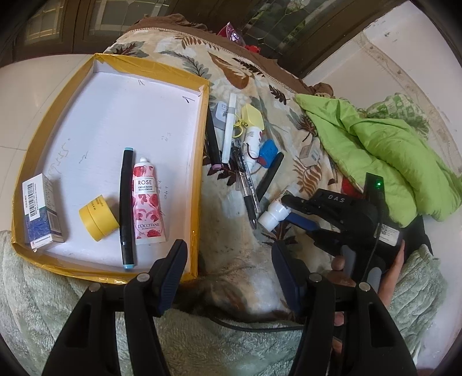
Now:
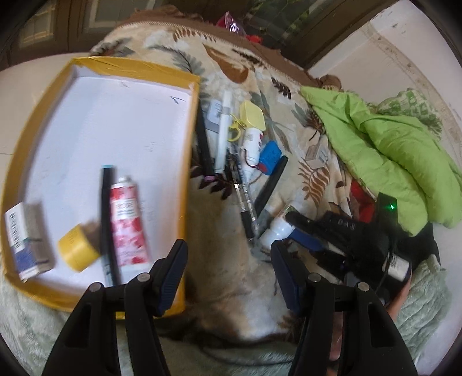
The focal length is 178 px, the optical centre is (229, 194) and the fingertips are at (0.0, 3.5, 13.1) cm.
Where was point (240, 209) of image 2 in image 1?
[243, 194]
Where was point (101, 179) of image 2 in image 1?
[123, 159]
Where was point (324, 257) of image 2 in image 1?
[320, 237]
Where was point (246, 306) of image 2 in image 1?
[252, 277]
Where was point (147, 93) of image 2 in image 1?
[162, 92]
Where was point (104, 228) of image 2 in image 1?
[123, 202]
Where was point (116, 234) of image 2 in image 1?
[136, 207]
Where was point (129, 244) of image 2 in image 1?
[146, 217]
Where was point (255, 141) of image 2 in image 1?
[255, 137]
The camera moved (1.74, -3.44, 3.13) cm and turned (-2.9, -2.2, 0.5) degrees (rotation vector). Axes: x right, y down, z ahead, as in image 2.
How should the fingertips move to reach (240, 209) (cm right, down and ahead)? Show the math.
In image 1: (243, 194)
Lens distortion: small
With the camera's turn undone = (243, 194) rotated by (2.9, 2.2, -0.5) degrees = (250, 185)
Disparity in y = 185 - 209 = -24 px
Pixels from centre = 185 - 194 = -9 px
Depth = (focal length × move down - pixels from centre × move ahead) / disparity = (178 × (-3.44) - (-9) × 3.13) / (-24) = (-612.32 - (-28.17)) / (-24) = -584.15 / (-24) = 24.3 cm
Right of the camera = (x - centre x) × depth / focal length = (240 - 229) × 24.3 / 178 = 1.5 cm
Down from the camera = (y - centre y) × depth / focal length = (209 - 194) × 24.3 / 178 = 2.0 cm
Offset = (right, down, depth) - fingertips = (1.5, 2.0, 24.3) - (0.0, 3.5, 13.1) = (1.5, -1.5, 11.2) cm
If I closed now, would that point be between the fingertips? no
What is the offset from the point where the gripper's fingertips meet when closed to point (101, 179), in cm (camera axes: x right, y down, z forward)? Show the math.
In image 1: (123, 159)
Lens distortion: too large to triangulate
Depth by eye ≈ 15.9 cm
Right of the camera ≈ -14.2 cm
Down from the camera ≈ -1.7 cm
Offset = (right, down, depth) - fingertips = (-14.2, -1.7, 15.9) - (0.0, 3.5, 13.1) = (-14.2, -5.2, 2.8) cm
If I closed now, would that point be between the fingertips? no
